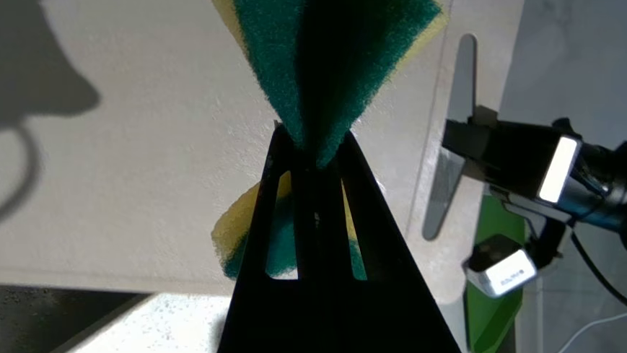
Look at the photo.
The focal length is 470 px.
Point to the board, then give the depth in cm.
(x=96, y=141), 27 centimeters

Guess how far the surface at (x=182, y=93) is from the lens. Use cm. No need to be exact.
28 centimeters

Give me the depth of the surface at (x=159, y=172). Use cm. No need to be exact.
28 centimeters

